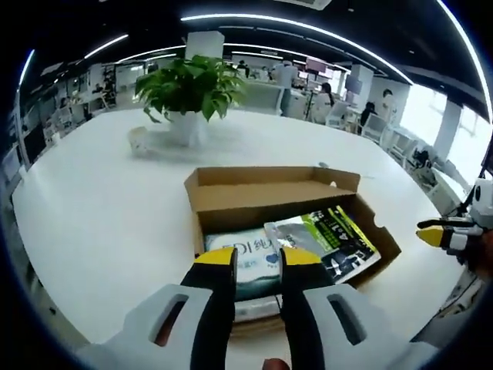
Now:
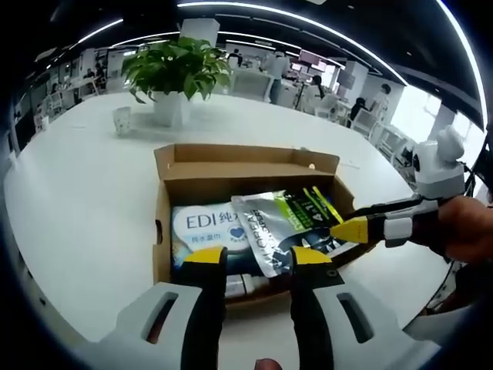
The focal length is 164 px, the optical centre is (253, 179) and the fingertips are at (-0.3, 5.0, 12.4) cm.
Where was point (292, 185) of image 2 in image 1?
[317, 206]
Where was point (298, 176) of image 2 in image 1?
[324, 198]
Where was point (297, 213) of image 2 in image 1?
[325, 234]
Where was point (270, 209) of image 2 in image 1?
[301, 233]
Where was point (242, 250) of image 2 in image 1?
[278, 274]
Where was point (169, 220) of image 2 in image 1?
[204, 249]
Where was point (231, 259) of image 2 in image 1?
[268, 283]
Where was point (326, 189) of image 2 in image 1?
[347, 206]
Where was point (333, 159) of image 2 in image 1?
[354, 178]
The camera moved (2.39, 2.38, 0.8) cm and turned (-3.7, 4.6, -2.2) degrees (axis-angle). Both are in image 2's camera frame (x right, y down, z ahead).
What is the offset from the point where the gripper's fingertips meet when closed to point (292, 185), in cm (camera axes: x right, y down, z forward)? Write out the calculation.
Match in image 1: (317, 206)
Lens distortion: too large to triangulate
Estimated depth ≈ 26.2 cm
Right of the camera = (x − centre x) × depth / focal length = (292 − 253) × 26.2 / 164 = 6.2 cm
Down from the camera = (y − centre y) × depth / focal length = (185 − 179) × 26.2 / 164 = 1.0 cm
Offset = (right, down, depth) − fingertips = (6.2, 1.0, 26.2) − (-0.3, 5.0, 12.4) = (6.5, -4.0, 13.8) cm
Is that point where the fingertips would close? no
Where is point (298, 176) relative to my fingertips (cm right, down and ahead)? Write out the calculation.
Match in image 1: (324, 198)
Lens distortion: too large to triangulate
Estimated depth ≈ 25.7 cm
Right of the camera ≈ 7.2 cm
Down from the camera ≈ -0.5 cm
Offset = (right, down, depth) − fingertips = (7.2, -0.5, 25.7) − (-0.3, 5.0, 12.4) = (7.5, -5.5, 13.3) cm
Is that point where the fingertips would close? no
